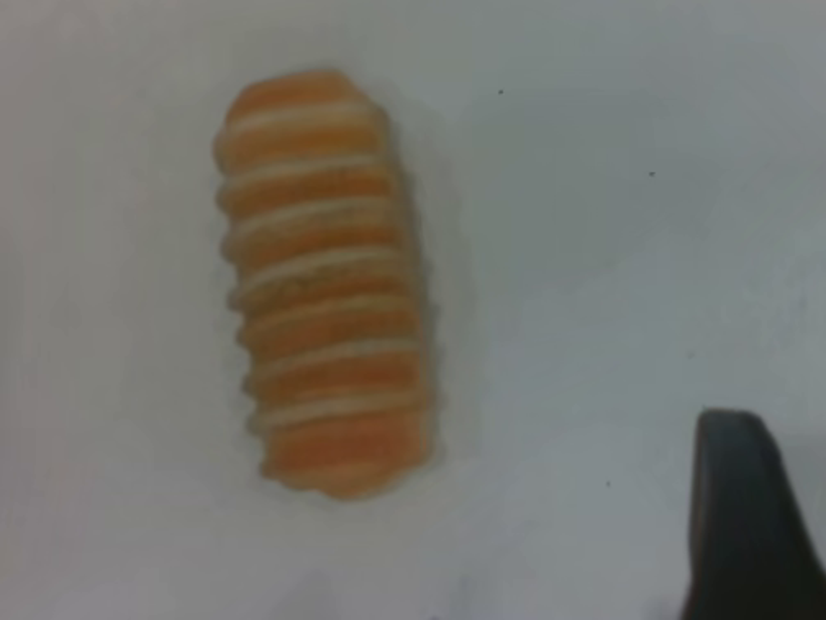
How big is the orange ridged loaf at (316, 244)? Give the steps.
True size ≈ 14.6 cm
Edge pixels: (287, 75), (360, 495)
Size in the image = √((360 - 287)² + (495 - 75)²) = 426 px
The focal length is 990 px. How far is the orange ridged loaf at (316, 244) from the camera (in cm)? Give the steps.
Distance from the camera = focal length · true size / size in the image = 990 · 14.6 / 426 = 33.9 cm
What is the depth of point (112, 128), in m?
0.394
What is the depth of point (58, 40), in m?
0.411
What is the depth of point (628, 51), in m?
0.371
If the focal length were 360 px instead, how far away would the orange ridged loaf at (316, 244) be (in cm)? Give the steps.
Distance from the camera = focal length · true size / size in the image = 360 · 14.6 / 426 = 12.3 cm
